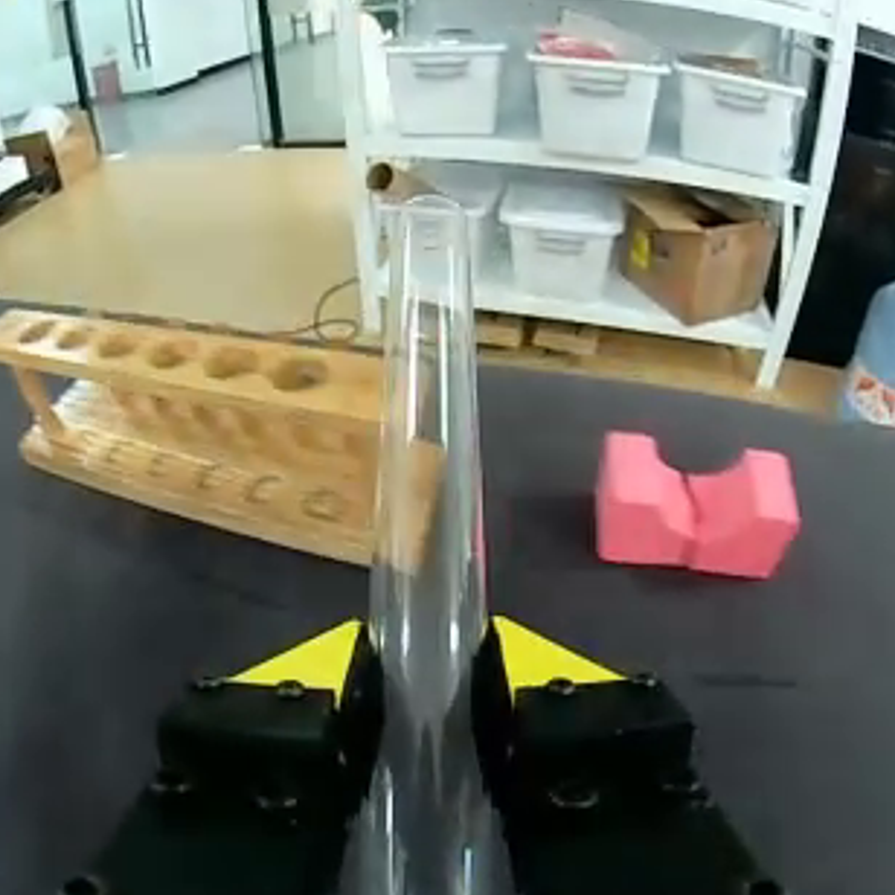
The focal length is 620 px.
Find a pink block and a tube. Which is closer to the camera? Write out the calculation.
Pink block: pixel (646, 524), depth ≈ 23.8 cm
Tube: pixel (428, 823), depth ≈ 8.8 cm
Compare the depths: 8.8 < 23.8
Closer: tube
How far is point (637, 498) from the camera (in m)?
0.235
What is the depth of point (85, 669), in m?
0.207
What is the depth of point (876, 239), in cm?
132.7
